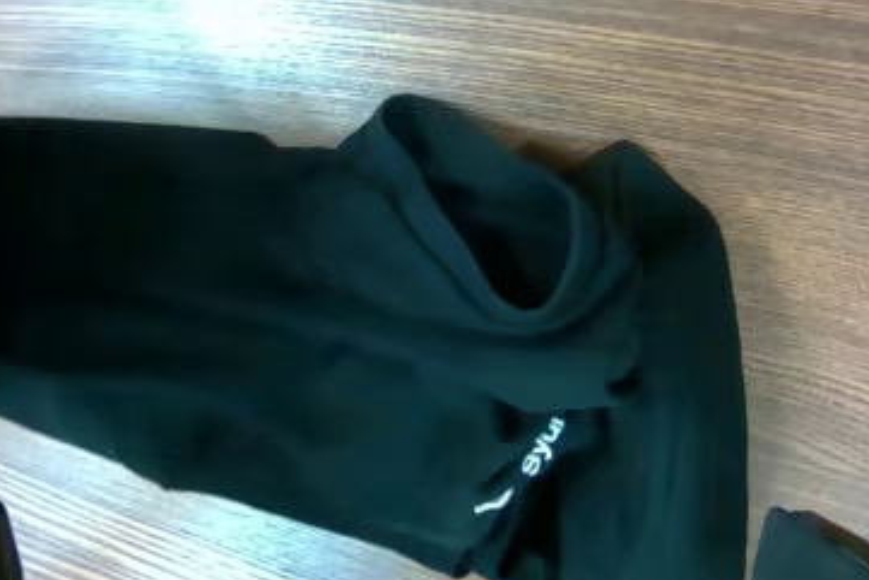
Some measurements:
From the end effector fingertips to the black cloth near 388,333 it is 9.2 in.
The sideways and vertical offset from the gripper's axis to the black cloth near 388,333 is 0.3 in left and 3.7 in down.
